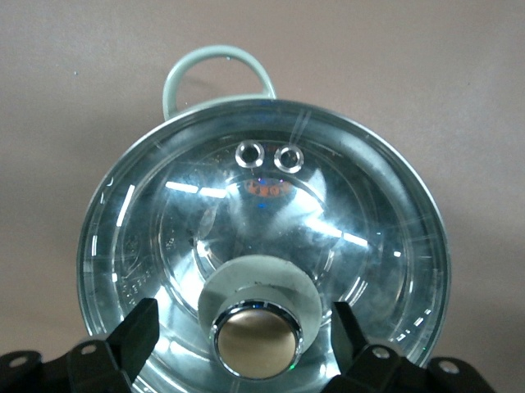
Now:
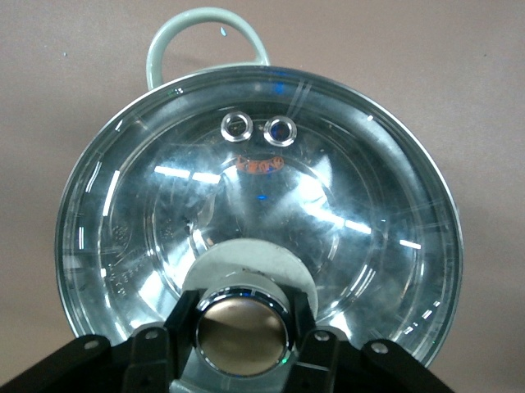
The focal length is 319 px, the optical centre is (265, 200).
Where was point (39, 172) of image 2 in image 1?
[47, 184]
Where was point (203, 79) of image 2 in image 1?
[217, 111]
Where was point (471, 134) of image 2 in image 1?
[456, 155]
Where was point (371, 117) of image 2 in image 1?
[367, 145]
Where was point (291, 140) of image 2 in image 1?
[299, 166]
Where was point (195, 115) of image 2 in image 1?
[208, 143]
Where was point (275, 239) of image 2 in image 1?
[277, 253]
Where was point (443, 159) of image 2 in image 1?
[430, 177]
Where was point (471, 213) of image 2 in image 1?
[456, 228]
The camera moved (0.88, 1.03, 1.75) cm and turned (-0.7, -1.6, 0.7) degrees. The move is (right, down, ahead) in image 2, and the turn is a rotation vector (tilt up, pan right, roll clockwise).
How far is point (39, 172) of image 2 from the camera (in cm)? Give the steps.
In image 1: (47, 184)
Lens distortion: small
With the camera's turn undone = (47, 184) rotated by (0.7, 1.6, -0.7) degrees = (59, 183)
Parallax in x = 59 - 39 = 20 px
Pixels from centre = 59 - 265 = -206 px
Depth = (focal length × move right - pixels from centre × move ahead) / parallax = (319 × 0.88 - (-206) × 1.75) / 20 = (280.72 - (-360.5)) / 20 = 641.22 / 20 = 32.1 cm
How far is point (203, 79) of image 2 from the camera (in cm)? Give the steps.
In image 1: (217, 111)
Lens distortion: small
With the camera's turn undone = (217, 111) rotated by (0.7, 1.6, -0.7) degrees = (225, 108)
Parallax in y = 108 - 79 = 29 px
Pixels from centre = 108 - 200 = -92 px
Depth = (focal length × move down - pixels from centre × move ahead) / parallax = (319 × 1.03 - (-92) × 1.75) / 29 = (328.57 - (-161)) / 29 = 489.57 / 29 = 16.9 cm
